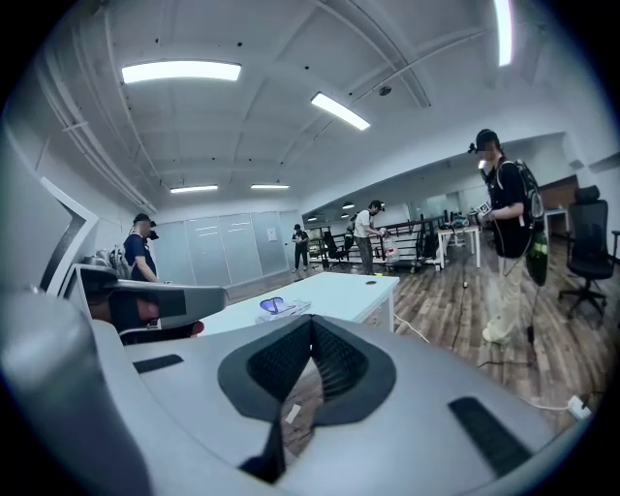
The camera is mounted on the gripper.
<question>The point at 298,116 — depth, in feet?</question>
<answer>8.3ft or so.</answer>
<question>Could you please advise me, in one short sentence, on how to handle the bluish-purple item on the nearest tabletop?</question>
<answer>Please grip it lightly and lift it slowly, so that it isn't crushed or dropped.</answer>
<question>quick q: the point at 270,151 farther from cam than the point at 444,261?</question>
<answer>Yes.</answer>
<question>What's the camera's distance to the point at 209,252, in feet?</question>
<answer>I'd estimate 12.9ft.</answer>
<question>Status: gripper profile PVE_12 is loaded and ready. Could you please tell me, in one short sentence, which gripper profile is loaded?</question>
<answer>The loaded gripper profile is PVE_12.</answer>
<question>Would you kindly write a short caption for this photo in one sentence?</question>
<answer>People wearing dark clothes and caps stand around a bright room, seen through a fisheye lens.</answer>
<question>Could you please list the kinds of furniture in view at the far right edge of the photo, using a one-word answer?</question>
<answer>Chair</answer>
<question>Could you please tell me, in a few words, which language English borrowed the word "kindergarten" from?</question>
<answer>It came from German.</answer>
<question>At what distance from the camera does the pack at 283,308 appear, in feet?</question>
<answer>It's 1.7ft away.</answer>
